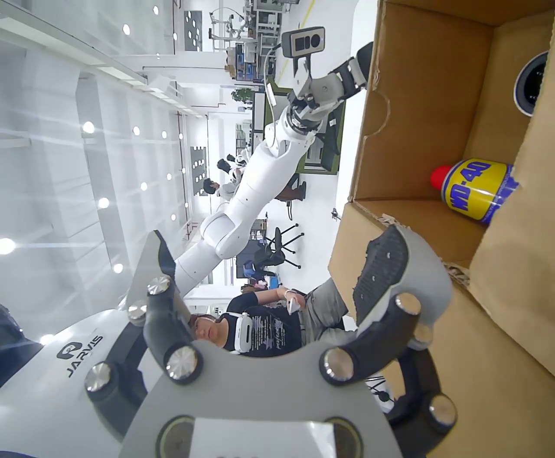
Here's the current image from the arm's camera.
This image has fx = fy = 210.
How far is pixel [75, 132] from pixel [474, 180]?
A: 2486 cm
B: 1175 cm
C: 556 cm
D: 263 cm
C: 556 cm

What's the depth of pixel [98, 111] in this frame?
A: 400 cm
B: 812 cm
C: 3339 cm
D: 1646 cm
A: 400 cm

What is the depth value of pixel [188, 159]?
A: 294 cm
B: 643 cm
B: 643 cm

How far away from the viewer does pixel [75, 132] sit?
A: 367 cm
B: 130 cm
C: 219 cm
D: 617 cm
A: 367 cm

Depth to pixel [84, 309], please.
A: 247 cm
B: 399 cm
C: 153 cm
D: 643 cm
B: 399 cm

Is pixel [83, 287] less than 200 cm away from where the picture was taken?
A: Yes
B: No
B: No

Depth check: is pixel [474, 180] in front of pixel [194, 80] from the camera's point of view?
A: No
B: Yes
B: Yes

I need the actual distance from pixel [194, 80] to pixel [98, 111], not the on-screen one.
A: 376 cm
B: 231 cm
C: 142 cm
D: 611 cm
B: 231 cm

